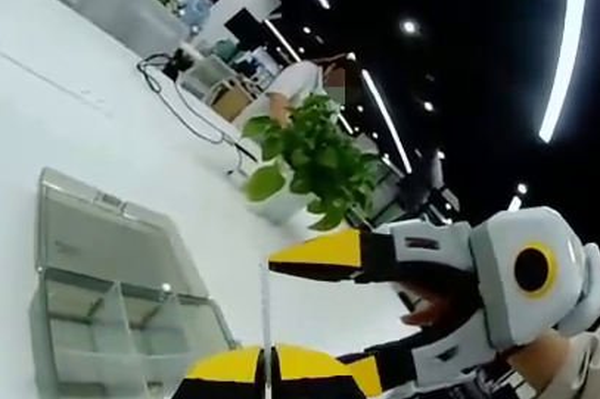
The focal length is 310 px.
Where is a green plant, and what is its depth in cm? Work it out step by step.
Position in the image: (335, 172)
Edge pixels: (245, 191), (358, 148)
Span in the image = √((358 − 245)² + (191 − 148)²) = 121 px
True span ≈ 27.8 cm
Distance = focal length × true span ÷ span in the image = 310 × 27.8 ÷ 121 = 71.2 cm
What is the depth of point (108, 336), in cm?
18.2
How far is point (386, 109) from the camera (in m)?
5.15
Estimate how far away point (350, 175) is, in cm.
68.3
